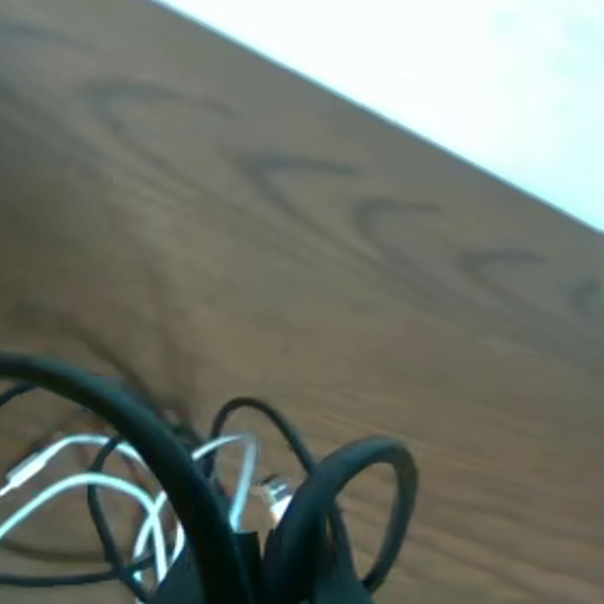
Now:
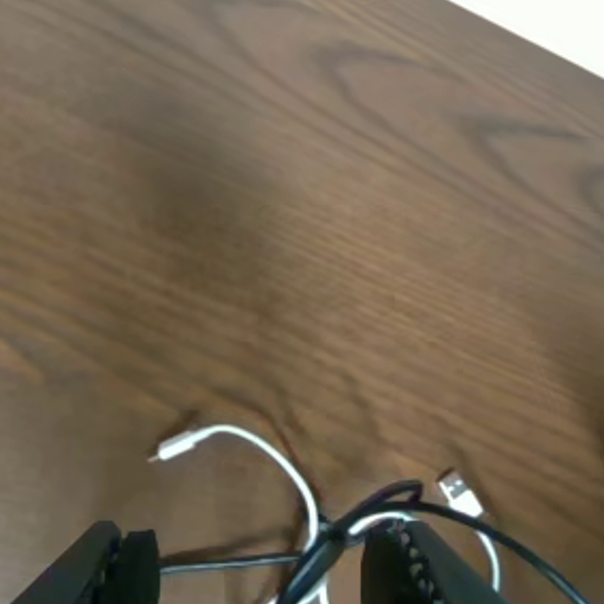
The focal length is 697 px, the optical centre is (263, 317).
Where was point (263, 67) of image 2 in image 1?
[25, 103]
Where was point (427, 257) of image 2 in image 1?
[210, 299]
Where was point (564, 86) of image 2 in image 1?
[339, 121]
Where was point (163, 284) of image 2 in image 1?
out of view
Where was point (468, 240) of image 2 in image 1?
[250, 279]
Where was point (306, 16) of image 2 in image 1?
[73, 48]
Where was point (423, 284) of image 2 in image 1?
[206, 328]
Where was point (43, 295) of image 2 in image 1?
out of view
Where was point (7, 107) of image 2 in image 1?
out of view
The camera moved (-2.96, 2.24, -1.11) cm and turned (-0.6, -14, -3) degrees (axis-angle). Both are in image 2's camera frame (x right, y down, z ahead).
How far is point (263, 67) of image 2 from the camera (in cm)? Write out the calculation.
Match in image 1: (25, 103)
Lens distortion: small
With the camera's turn undone = (25, 103) rotated by (0.6, 14, 3) degrees = (214, 98)
Disparity in x = 214 − 263 = -49 px
Pixels from centre = 214 − 263 = -49 px
Depth = (focal length × move right − pixels from centre × move ahead) ÷ disparity = (697 × (-2.96) − (-49) × (-1.11)) ÷ (-49) = (-2063.12 − 54.39) ÷ (-49) = -2117.51 ÷ (-49) = 43.2 cm
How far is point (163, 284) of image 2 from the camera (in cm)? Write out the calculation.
Match in image 1: out of view, so can't triangulate
Depth ≈ 35.8 cm
